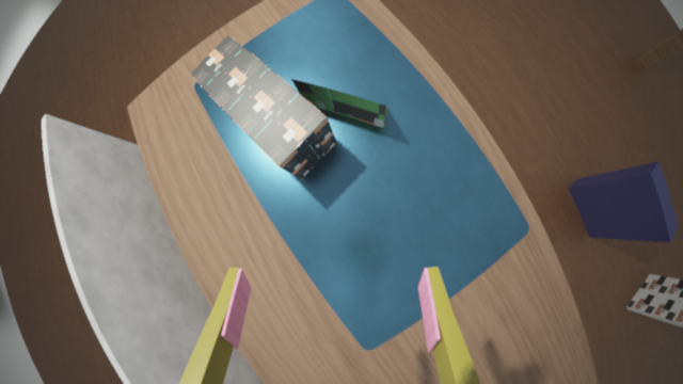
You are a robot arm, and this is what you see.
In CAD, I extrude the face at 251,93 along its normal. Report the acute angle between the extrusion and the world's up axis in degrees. approximately 0°
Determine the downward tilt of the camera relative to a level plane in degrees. approximately 83°
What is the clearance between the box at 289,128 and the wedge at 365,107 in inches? approximately 0.5 inches
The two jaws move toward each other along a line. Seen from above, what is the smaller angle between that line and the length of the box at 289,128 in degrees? approximately 45°
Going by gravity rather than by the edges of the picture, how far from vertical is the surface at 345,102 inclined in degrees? approximately 0°
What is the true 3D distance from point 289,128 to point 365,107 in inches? approximately 4.6 inches
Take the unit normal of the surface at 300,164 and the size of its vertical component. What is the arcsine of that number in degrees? approximately 0°
